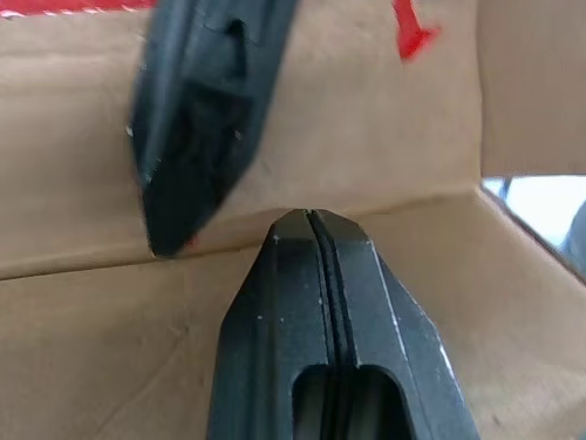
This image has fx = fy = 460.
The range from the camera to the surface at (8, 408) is eight centimetres.
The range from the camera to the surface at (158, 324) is nine centimetres.
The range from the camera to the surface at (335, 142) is twelve centimetres.
